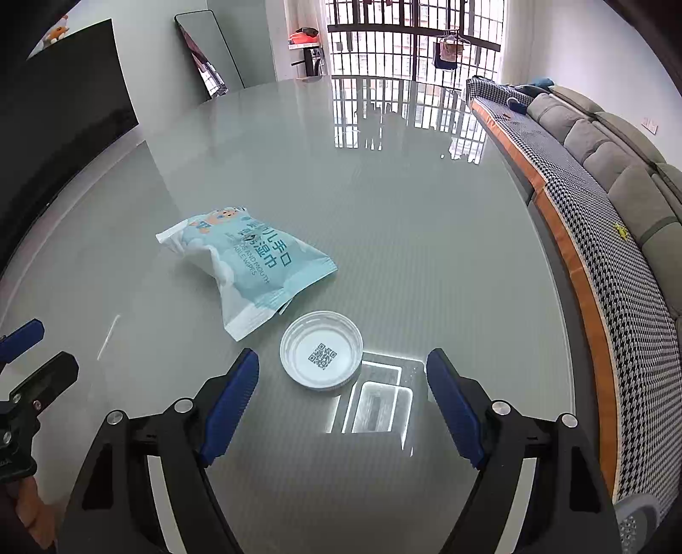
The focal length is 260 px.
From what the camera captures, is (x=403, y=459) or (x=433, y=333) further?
(x=433, y=333)

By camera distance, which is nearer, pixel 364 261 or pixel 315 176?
pixel 364 261

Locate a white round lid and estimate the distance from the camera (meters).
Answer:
[322, 350], 0.123 meters

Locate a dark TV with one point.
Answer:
(64,93)

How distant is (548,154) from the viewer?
3.103 ft

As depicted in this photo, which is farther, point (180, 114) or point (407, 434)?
point (180, 114)

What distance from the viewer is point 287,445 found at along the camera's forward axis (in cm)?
10.7

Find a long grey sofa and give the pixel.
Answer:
[617, 170]

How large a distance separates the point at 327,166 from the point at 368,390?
217 mm

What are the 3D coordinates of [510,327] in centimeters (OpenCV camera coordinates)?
(10.1, 2.2, 13.5)

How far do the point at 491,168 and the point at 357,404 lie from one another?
0.287 meters

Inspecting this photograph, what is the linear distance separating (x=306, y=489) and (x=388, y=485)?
1.48 inches

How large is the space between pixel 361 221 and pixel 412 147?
158mm

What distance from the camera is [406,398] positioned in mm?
118

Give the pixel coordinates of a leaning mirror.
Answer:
[209, 56]

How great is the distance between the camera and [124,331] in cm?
14.5

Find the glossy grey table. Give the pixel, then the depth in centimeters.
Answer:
[383,204], 20.3 centimeters

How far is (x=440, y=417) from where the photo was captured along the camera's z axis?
111 millimetres

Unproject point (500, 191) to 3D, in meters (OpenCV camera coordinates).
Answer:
(0.158, -0.100, 0.217)

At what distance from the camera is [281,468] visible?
0.100m

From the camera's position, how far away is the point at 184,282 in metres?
0.167

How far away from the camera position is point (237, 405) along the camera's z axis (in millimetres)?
85
